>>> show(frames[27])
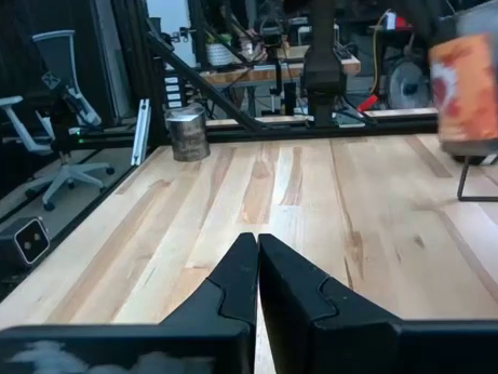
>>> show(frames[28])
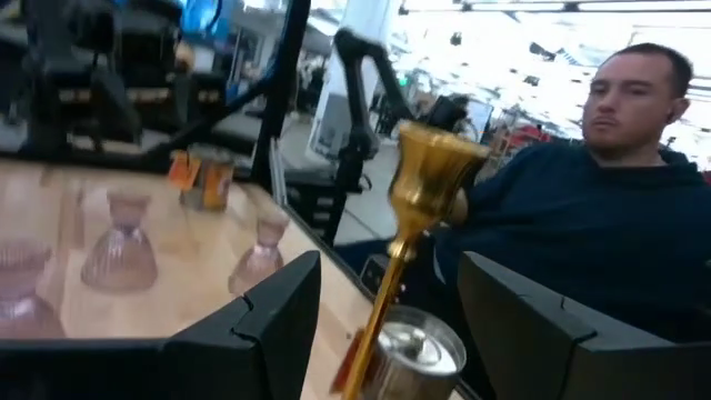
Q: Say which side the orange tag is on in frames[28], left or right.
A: left
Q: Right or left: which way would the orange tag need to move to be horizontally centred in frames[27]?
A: left
